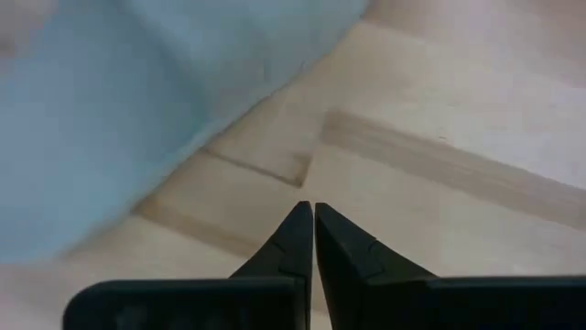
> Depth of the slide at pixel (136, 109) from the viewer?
15.7 cm
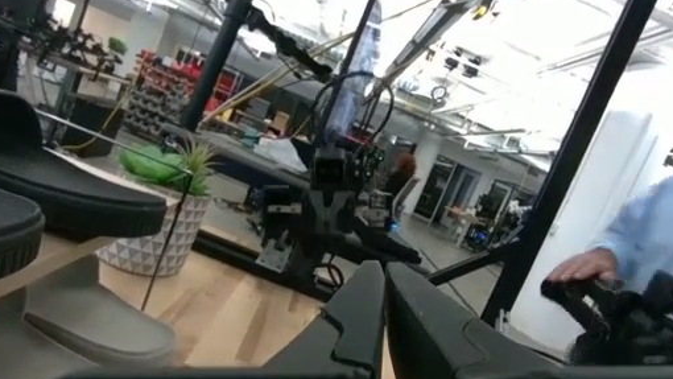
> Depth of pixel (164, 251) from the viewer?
52.4 cm
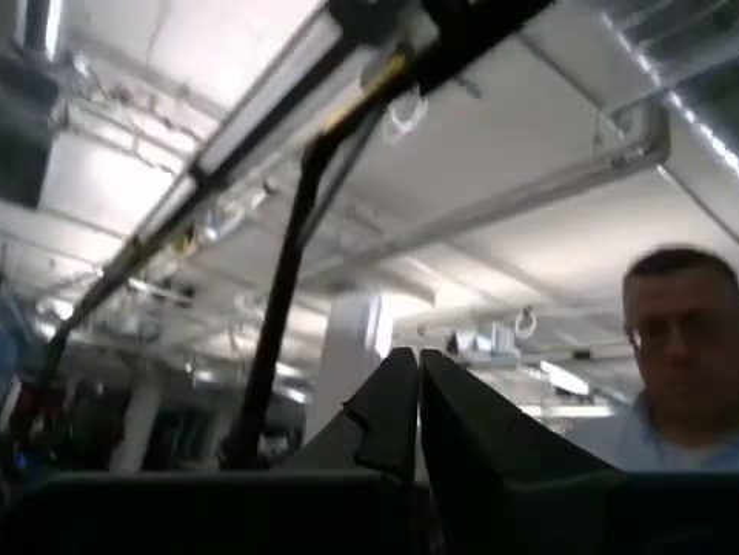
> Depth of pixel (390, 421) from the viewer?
7.1 cm
